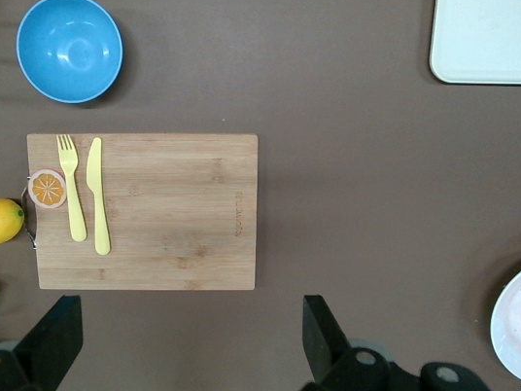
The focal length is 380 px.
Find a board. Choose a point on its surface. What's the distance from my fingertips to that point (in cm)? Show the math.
Where the fingertips would meet: at (193, 304), depth ≈ 16.4 cm
Board: at (147, 212), depth ≈ 55.2 cm
Ahead = object depth − fingertip depth = 55.2 − 16.4 = 38.8 cm
Right of the fingertips ≈ -9.2 cm
Down from the fingertips ≈ 1.2 cm
Distance = √(ahead² + right² + down²) = √(38.8² + (-9.2)² + 1.2²) = 39.9 cm
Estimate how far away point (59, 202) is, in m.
0.545
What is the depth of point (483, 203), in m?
0.563
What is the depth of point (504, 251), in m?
0.575
